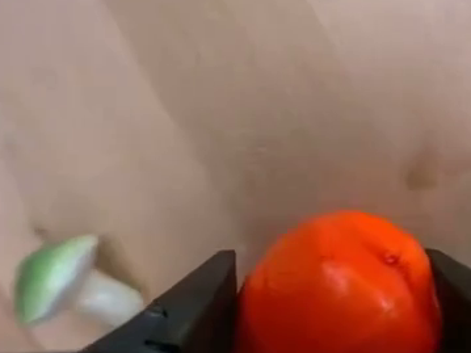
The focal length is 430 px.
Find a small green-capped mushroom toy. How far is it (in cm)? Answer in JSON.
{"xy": [59, 281], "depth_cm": 11.1}
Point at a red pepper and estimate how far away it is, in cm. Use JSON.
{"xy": [340, 322], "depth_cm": 7.7}
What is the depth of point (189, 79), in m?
0.12
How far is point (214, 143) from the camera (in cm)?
12.1
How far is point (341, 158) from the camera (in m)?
0.11
